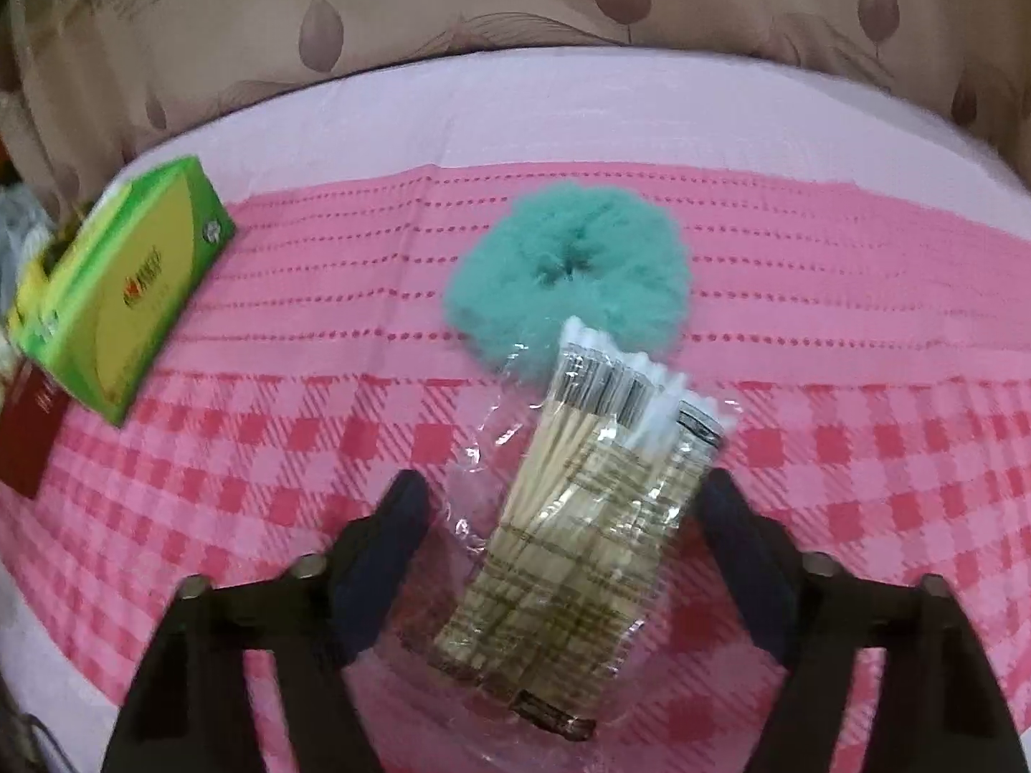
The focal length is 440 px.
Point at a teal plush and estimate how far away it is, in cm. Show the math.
Pixel: (601, 256)
Endpoints: (445, 306), (684, 249)
Size in pixels = sqrt((684 - 445)^2 + (306 - 249)^2) = 246 px
True size: about 8.5 cm
Depth = focal length * true size / size in pixels = 440 * 8.5 / 246 = 15.2 cm
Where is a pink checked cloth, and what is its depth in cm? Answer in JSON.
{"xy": [932, 379], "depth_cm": 13.6}
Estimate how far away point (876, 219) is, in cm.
19.2
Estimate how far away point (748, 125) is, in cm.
24.2
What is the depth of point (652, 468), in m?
0.10
